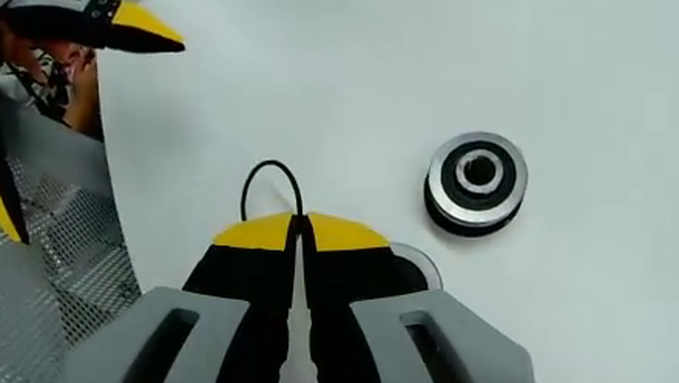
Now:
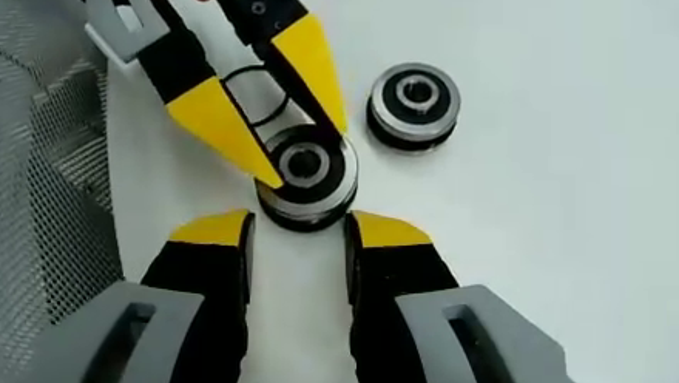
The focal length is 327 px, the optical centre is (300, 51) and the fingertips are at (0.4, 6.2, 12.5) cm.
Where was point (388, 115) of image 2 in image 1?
[454, 207]
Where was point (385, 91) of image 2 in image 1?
[443, 180]
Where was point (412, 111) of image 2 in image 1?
[480, 196]
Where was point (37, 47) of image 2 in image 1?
[33, 176]
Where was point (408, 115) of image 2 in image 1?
[476, 200]
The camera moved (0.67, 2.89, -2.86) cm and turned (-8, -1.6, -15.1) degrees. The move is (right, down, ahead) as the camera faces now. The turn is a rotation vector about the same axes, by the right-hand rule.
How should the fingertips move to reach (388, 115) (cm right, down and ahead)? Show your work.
Match in image 1: (454, 207)
Lens distortion: too large to triangulate
Depth by eye ~ 13.6 cm
Right of the camera = (x - centre x) * depth / focal length = (388 - 300) * 13.6 / 327 = 3.7 cm
Down from the camera = (y - centre y) * depth / focal length = (115 - 51) * 13.6 / 327 = 2.7 cm
From the fingertips = (right, down, depth) - fingertips = (3.7, 2.7, 13.6) - (0.4, 6.2, 12.5) = (3.3, -3.5, 1.1) cm
Between the fingers? no
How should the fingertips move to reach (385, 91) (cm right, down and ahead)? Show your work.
Match in image 1: (443, 180)
Lens distortion: too large to triangulate
Depth by eye ~ 14.6 cm
Right of the camera = (x - centre x) * depth / focal length = (385 - 300) * 14.6 / 327 = 3.8 cm
Down from the camera = (y - centre y) * depth / focal length = (91 - 51) * 14.6 / 327 = 1.8 cm
From the fingertips = (right, down, depth) - fingertips = (3.8, 1.8, 14.6) - (0.4, 6.2, 12.5) = (3.4, -4.4, 2.1) cm
Between the fingers? no
